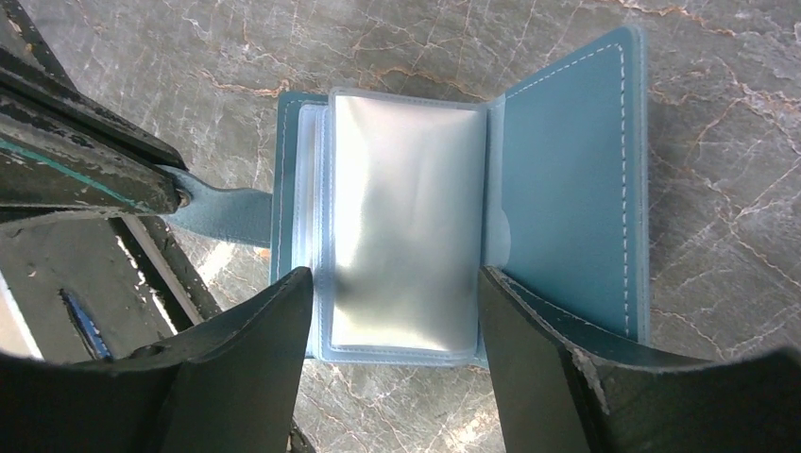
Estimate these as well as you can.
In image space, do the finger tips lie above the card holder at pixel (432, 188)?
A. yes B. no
B
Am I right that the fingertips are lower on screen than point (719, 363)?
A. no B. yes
A
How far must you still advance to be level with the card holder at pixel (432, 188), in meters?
0.018 m
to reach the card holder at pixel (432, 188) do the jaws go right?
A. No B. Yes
B
